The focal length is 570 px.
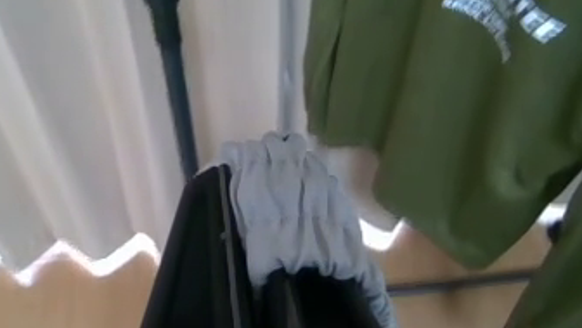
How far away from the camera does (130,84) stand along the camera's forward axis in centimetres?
83.3

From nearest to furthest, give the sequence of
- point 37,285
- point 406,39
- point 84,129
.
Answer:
point 406,39, point 84,129, point 37,285

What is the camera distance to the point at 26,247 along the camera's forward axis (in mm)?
1142

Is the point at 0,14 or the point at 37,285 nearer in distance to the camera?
the point at 0,14

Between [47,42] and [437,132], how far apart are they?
1.710 ft

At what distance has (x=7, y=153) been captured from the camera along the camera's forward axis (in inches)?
36.35

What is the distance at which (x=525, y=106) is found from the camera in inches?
22.29

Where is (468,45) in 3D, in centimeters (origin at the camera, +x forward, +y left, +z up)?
(58.8, -16.6, 11.2)

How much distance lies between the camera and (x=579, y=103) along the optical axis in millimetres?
526

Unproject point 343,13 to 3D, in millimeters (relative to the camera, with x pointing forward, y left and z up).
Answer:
(672, -55, 169)

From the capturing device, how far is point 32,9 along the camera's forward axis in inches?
27.92

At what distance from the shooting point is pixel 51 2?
0.711 m

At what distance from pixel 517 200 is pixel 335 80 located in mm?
256

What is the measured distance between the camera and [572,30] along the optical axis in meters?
0.498

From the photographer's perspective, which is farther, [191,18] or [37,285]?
[37,285]

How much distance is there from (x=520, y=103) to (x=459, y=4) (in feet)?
0.354

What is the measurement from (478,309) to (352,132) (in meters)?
0.576

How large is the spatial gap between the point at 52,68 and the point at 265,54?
0.307 m

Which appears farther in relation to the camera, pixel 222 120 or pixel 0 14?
pixel 222 120

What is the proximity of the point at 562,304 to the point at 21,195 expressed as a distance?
0.889m

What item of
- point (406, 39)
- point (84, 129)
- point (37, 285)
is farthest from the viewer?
point (37, 285)

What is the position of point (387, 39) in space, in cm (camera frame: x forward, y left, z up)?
(66.6, -10.2, 13.7)

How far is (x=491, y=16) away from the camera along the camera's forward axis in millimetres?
554
